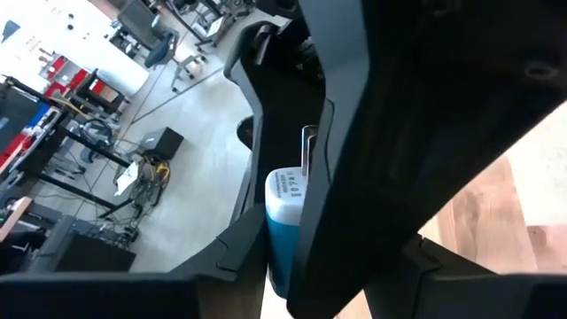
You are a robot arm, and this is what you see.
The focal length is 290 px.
Between the spot at pixel (130, 201) and the small white-and-teal plug charger at (283, 222), the distance is 3.23 m.
Between the spot at pixel (60, 227) and the spot at pixel (37, 137), the distance is 0.94 m.
Between the spot at pixel (54, 146) and the spot at pixel (175, 192), the distance is 1.25 m.
Between the spot at pixel (33, 210) and the spot at pixel (68, 189), the distance is 0.45 m.
Seen from the camera, the small white-and-teal plug charger at (283, 222) lies at a depth of 0.08 m.
Looking through the camera, the spot at pixel (175, 192) is about 2.59 m away.
Comparing the spot at pixel (60, 227) with the spot at pixel (68, 189), the object at greater depth is the spot at pixel (68, 189).
Relative to the camera, the spot at pixel (33, 210) sits at a depth of 2.29 m.
